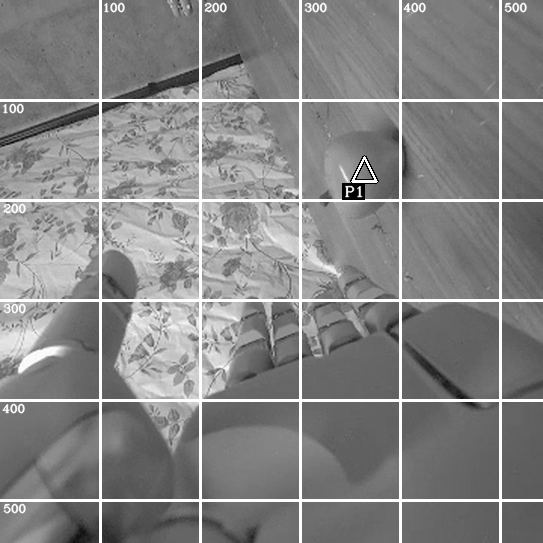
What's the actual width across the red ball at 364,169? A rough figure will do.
roughly 6 centimetres
